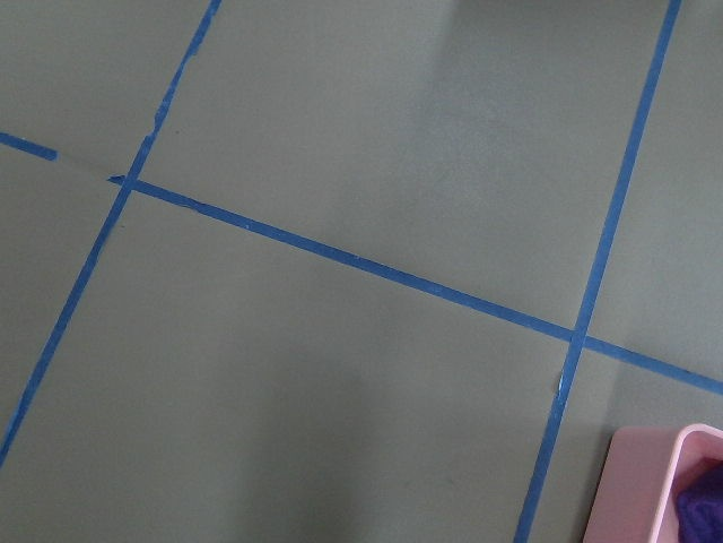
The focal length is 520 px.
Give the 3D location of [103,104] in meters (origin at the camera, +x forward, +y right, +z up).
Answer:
(0.470, -0.234, 0.149)

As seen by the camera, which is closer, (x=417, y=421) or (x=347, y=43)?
(x=417, y=421)

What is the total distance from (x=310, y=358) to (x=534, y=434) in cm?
18.7

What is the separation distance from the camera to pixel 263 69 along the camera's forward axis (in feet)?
1.552

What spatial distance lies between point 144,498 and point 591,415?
1.169ft

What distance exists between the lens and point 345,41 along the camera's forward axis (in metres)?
0.476

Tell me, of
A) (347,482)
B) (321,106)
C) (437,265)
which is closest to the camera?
(347,482)

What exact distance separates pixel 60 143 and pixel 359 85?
10.67 inches

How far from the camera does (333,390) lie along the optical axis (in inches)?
16.51

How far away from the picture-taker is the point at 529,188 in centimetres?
44.7

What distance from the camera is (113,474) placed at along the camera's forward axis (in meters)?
0.410

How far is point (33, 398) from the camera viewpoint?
0.422 m

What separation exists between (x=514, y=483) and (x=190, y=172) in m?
0.370

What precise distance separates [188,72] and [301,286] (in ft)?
0.734

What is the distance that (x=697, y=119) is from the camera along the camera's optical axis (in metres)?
0.455

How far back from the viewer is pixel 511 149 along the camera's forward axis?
453 mm

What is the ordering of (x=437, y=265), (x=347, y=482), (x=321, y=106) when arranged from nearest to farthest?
(x=347, y=482)
(x=437, y=265)
(x=321, y=106)

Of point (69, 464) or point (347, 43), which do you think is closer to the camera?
point (69, 464)

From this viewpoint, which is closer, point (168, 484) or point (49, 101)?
point (168, 484)

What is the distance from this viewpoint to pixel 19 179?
0.458 meters

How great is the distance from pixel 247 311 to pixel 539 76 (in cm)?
32.8

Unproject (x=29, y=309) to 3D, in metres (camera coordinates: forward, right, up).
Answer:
(0.436, -0.279, -0.033)

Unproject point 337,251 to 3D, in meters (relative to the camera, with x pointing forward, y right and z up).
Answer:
(0.440, -0.022, 0.015)
